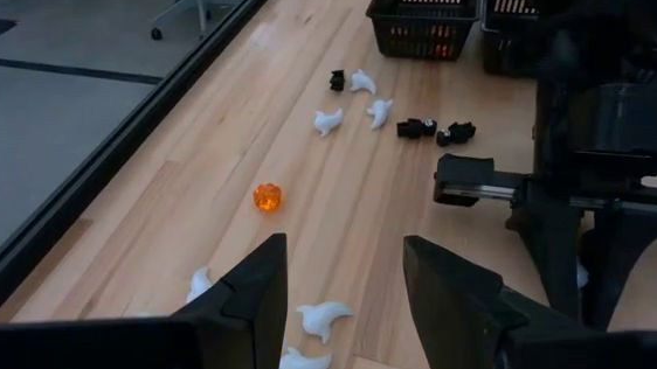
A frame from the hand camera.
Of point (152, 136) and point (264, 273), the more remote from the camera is point (152, 136).
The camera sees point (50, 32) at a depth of 2.6 m.
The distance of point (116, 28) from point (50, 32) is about 0.5 m.
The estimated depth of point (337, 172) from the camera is 0.3 m.
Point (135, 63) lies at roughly 2.2 m from the camera.
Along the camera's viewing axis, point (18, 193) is 1.6 m out.
